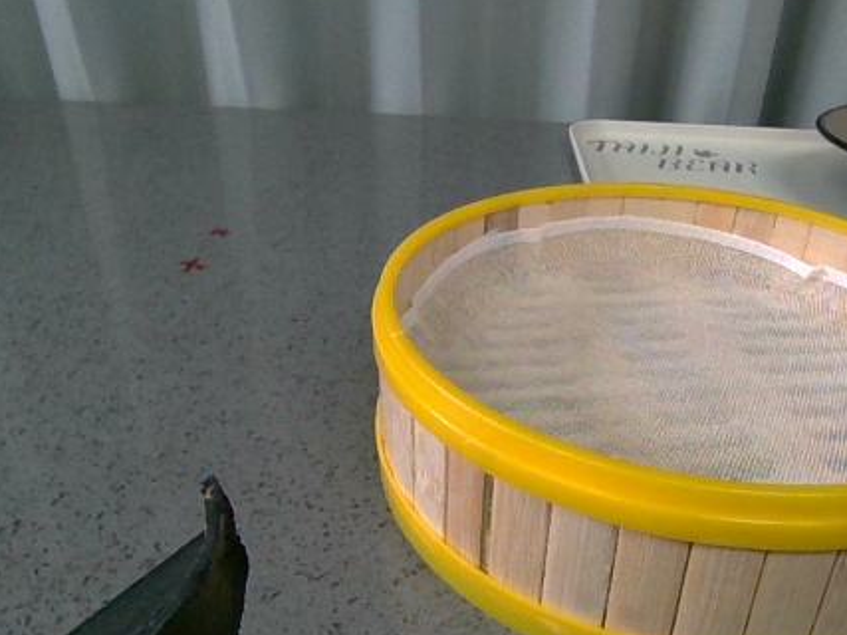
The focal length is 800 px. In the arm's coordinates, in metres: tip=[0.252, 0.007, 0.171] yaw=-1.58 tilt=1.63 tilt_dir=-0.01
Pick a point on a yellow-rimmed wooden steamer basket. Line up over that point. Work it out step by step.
Yellow-rimmed wooden steamer basket: pixel (645, 570)
Spot straight below the gripper: below the picture
Error right in the picture ≈ 0.029 m
Error up in the picture ≈ 0.070 m
Picture right, in the arm's axes = (cos(yaw), sin(yaw)) = (cos(-1.58), sin(-1.58)) = (-0.009, -1.000)
Picture up, in the arm's axes = (-sin(yaw), cos(yaw)) = (1.000, -0.009)
Move = error right × picture right + error up × picture up = 0.029 × (-0.009, -1.000) + 0.070 × (1.000, -0.009) = (0.070, -0.030) m
New position = tip + move = (0.252, 0.007) + (0.070, -0.030) = (0.322, -0.023) m
Length of the move = √(0.070² + (-0.030)²) = 0.076 m
Lined up before the move (within 0.02 m)? 0.076 ≥ 0.02, so no
